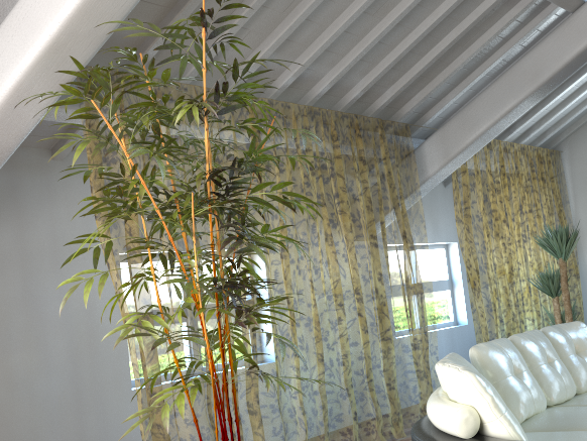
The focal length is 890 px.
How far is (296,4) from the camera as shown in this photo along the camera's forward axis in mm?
5754

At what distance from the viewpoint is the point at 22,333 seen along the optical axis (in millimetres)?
5596

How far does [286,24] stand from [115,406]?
2.74 metres

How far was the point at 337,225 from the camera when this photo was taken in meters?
9.91

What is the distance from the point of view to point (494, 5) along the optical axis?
680cm

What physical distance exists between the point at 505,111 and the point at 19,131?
4232 mm

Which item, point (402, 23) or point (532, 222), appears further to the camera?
point (532, 222)

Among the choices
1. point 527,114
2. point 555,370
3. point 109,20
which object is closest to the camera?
point 109,20

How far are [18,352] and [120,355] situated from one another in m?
0.76

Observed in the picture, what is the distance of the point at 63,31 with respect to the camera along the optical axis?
13.5 feet

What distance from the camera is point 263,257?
3694mm

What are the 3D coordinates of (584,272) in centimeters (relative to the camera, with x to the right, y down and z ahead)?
(343, 62, 1029)

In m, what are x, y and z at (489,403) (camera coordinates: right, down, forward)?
(0.75, 0.70, 3.39)

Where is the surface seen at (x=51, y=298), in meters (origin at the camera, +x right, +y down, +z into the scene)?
(-1.50, 0.49, 5.79)

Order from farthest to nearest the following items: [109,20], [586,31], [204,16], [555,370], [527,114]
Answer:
[527,114]
[586,31]
[555,370]
[109,20]
[204,16]

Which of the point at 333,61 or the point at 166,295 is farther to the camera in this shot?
the point at 166,295

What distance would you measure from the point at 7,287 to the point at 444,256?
5.60 metres

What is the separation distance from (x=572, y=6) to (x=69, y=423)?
4.83 meters

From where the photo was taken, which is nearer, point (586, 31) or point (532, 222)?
point (586, 31)

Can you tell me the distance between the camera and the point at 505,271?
1900 centimetres

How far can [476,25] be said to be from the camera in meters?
7.09

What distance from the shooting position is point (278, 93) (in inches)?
256

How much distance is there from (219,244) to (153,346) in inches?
24.7
